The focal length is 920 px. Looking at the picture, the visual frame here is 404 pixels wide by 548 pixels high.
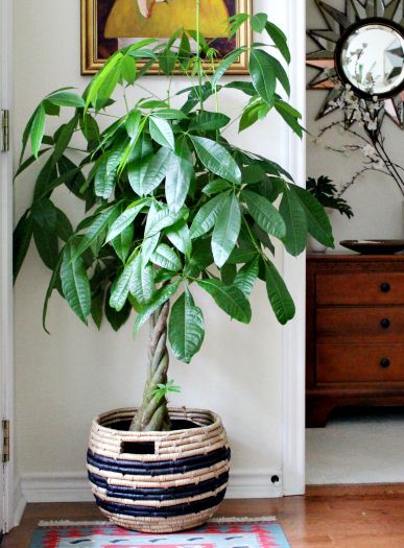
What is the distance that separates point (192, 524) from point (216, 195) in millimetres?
896

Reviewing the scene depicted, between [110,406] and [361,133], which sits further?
[361,133]

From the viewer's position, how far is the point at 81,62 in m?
2.71

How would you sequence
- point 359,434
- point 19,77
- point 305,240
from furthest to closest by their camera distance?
point 359,434, point 19,77, point 305,240

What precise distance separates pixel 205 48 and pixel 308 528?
4.33ft

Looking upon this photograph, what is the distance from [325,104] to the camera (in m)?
4.15

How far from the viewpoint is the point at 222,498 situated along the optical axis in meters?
2.54

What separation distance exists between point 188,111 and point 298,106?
0.44 metres

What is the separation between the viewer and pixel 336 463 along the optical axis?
3198 millimetres

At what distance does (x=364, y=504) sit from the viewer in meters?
2.71

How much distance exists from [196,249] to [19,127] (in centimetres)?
76

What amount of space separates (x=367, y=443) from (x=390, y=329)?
1.74 ft

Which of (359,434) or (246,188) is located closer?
(246,188)

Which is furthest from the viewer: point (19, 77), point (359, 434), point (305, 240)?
point (359, 434)

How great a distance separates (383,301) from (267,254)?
1176mm

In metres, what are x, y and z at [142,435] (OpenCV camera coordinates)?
(-0.15, 0.42, 2.41)

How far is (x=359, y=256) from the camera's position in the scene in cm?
375

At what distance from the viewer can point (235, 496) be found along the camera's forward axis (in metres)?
2.80

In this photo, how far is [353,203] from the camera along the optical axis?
421 centimetres

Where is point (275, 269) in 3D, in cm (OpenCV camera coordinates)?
(18, -1, 230)

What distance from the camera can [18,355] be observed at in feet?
9.05

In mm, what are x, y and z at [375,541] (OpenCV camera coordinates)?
(450, 693, 2402)

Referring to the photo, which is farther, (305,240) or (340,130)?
(340,130)
